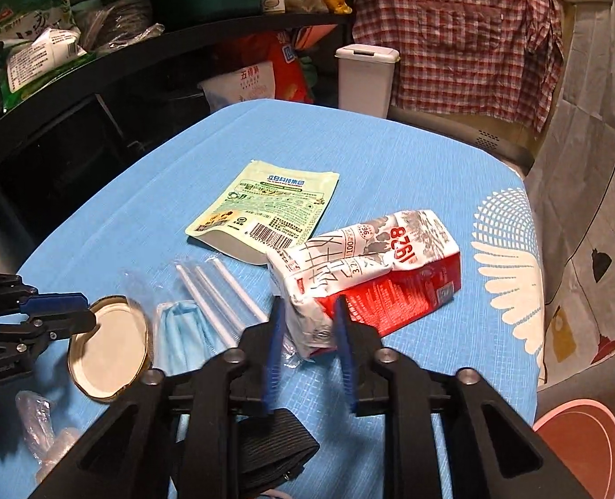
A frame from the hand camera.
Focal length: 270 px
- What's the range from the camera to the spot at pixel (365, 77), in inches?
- 29.2 inches.
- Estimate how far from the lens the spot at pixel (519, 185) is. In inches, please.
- 10.4 inches.
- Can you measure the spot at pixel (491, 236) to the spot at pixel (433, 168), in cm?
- 10.7 centimetres.
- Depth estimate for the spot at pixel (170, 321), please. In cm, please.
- 13.6 centimetres.
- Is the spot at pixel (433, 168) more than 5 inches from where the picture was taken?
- Yes.
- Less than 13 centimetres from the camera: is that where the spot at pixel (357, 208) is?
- No.
